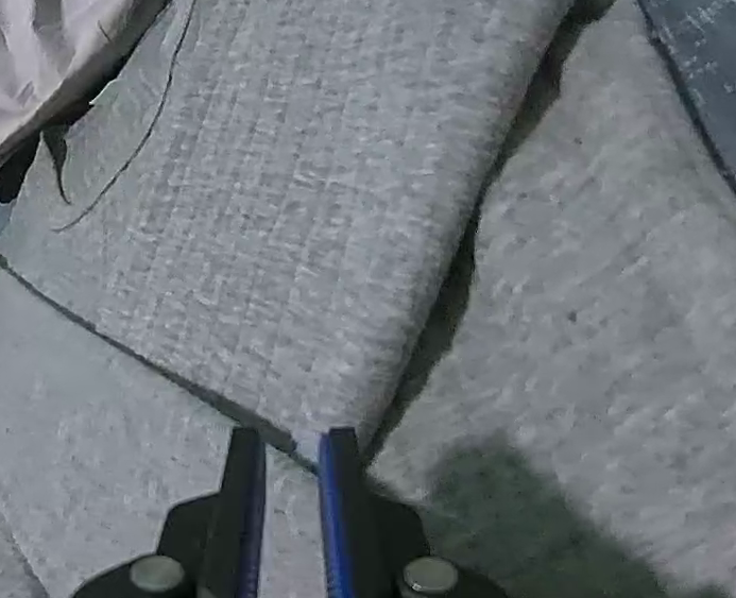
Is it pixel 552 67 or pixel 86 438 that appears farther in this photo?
pixel 86 438

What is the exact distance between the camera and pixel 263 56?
0.23 m

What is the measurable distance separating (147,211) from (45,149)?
21.4 cm

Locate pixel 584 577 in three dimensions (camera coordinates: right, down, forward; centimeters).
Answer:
(4.0, 5.0, 10.6)

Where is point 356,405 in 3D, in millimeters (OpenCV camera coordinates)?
(-3, 26, 157)

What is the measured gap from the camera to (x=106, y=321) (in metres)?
0.26

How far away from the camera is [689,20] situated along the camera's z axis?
0.14 metres

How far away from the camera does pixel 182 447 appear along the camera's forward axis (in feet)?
0.64

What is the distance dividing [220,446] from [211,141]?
12.4cm

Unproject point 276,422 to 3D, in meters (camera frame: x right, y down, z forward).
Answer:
(-0.025, 0.034, 0.175)

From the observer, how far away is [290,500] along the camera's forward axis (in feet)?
0.53

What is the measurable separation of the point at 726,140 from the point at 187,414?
17.0cm

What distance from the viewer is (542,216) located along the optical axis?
135 mm

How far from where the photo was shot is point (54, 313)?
306 mm

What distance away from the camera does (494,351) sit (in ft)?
0.47

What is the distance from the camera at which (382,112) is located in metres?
0.17

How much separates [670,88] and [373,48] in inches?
3.61

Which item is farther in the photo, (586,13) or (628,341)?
(586,13)

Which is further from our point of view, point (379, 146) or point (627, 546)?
point (379, 146)

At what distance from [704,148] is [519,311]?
0.05m

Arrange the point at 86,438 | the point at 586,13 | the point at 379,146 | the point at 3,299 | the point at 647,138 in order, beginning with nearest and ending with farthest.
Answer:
the point at 647,138, the point at 586,13, the point at 379,146, the point at 86,438, the point at 3,299

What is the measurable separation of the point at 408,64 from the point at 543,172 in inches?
2.13

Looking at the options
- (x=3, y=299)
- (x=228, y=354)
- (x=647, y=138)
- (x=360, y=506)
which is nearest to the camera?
(x=360, y=506)
